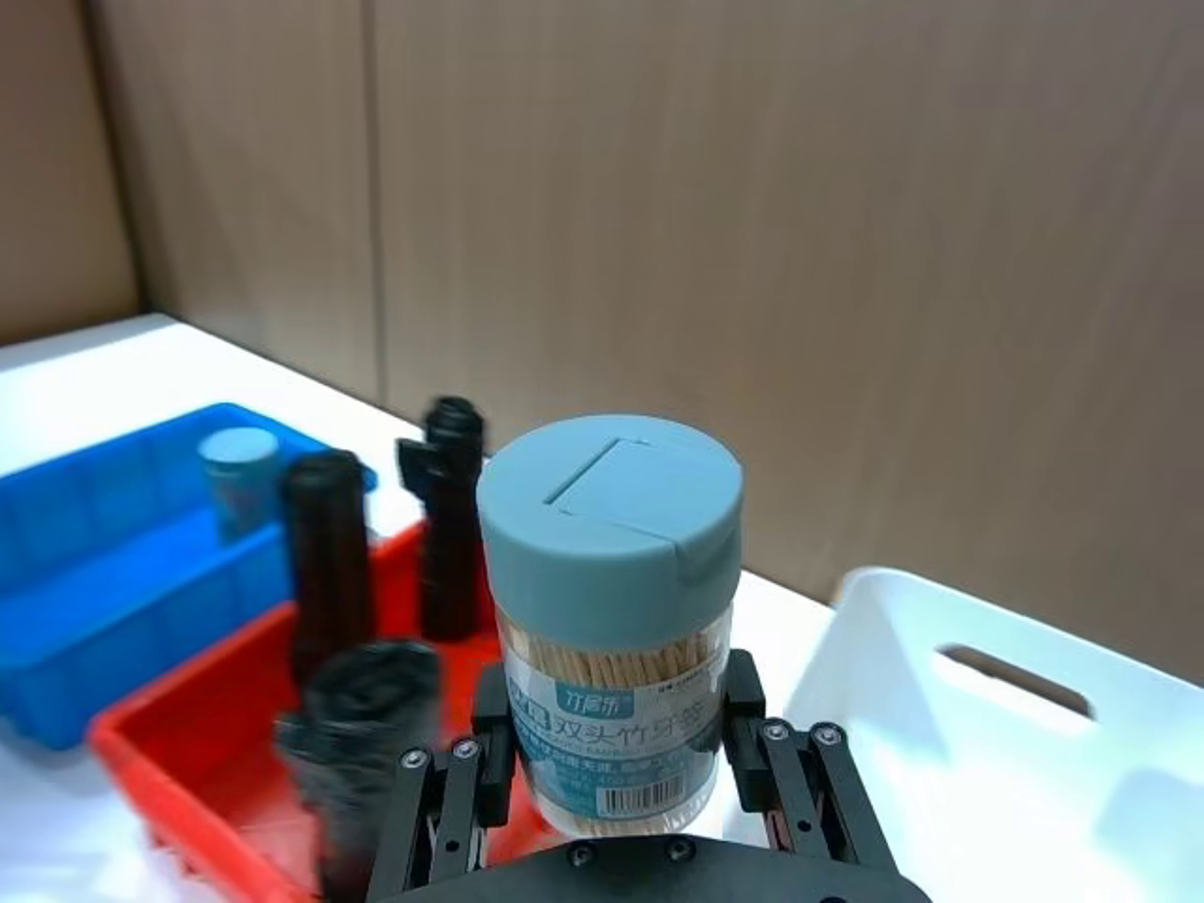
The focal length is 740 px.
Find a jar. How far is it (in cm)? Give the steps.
Location: (608, 512)
Endpoints: (499, 626), (728, 626)
Apparent size = 728 - 499 = 229 px
Physical size: about 3.9 cm
Distance = focal length * physical size / apparent size = 740 * 3.9 / 229 = 12.6 cm
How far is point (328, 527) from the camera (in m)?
0.347
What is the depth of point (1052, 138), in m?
0.384
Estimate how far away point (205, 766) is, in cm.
37.5
